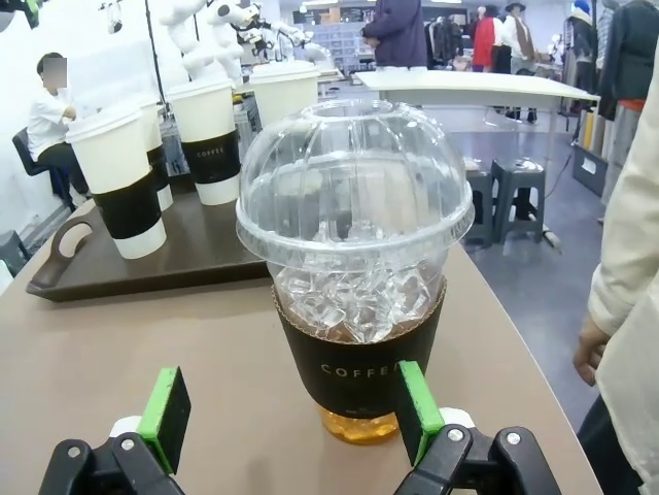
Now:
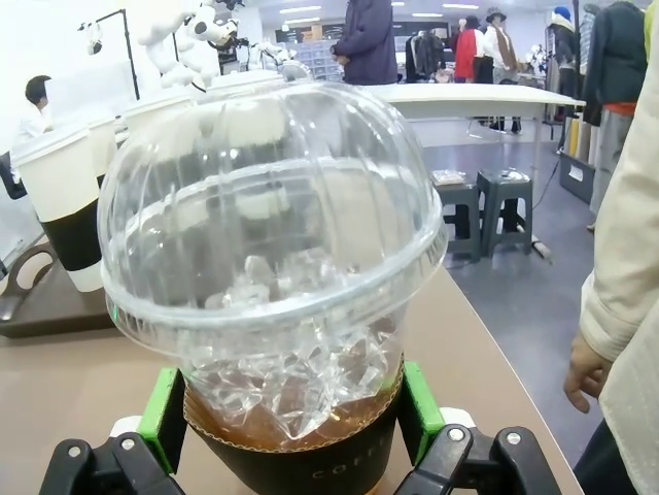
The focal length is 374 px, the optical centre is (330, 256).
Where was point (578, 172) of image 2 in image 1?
[591, 165]
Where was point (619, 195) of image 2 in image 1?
[622, 193]
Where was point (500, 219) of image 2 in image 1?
[513, 207]
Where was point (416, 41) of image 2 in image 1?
[435, 27]
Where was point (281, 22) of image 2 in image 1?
[299, 3]
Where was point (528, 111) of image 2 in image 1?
[545, 103]
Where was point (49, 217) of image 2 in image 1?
[103, 189]
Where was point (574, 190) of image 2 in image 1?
[586, 182]
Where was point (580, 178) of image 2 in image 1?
[592, 171]
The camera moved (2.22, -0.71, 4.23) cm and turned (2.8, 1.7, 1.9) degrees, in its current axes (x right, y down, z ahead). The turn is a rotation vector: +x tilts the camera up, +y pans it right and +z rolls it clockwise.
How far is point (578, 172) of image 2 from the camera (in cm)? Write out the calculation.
In image 1: (591, 165)
Lens distortion: too large to triangulate
Estimated depth ≈ 236.2 cm
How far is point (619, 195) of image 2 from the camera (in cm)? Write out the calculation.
In image 1: (622, 193)
Lens distortion: too large to triangulate
Estimated depth ≈ 26.8 cm
